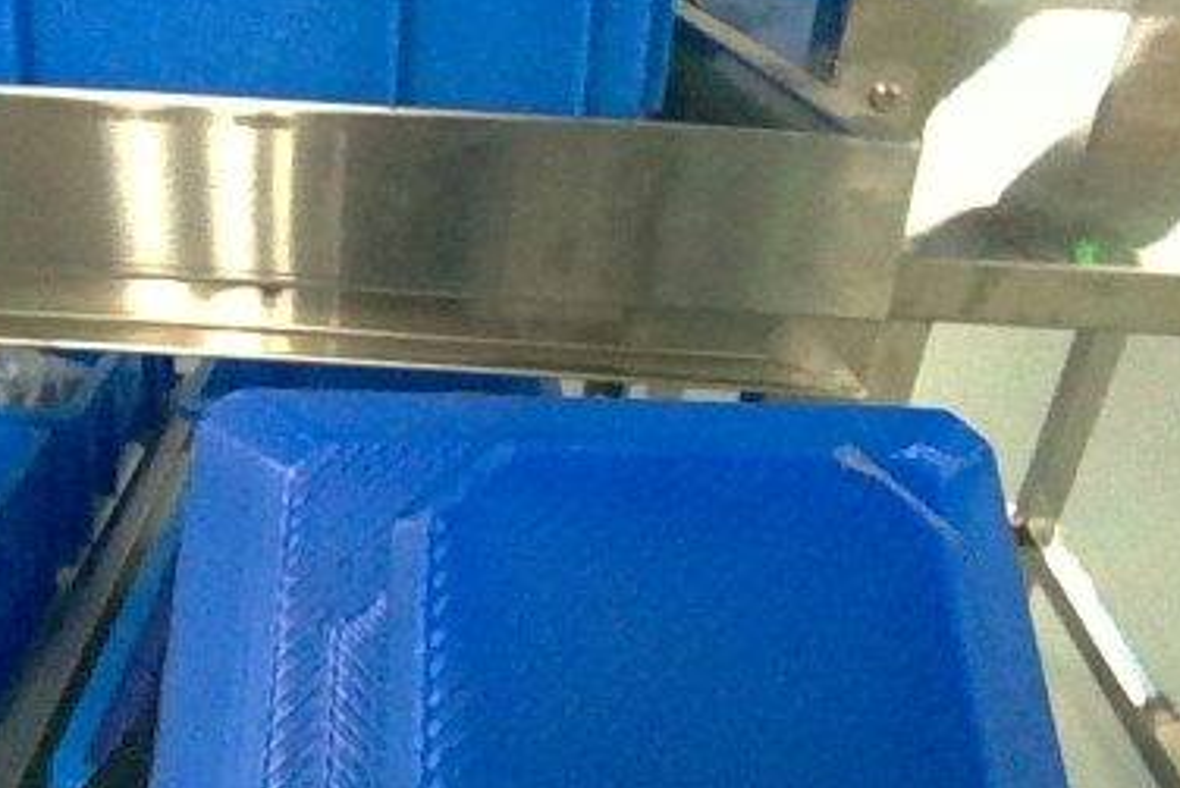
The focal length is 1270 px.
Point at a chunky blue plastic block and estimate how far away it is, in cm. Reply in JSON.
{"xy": [610, 758], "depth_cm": 6.4}
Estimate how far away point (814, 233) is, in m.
0.465
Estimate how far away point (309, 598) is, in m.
0.066
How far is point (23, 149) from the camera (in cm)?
44.4
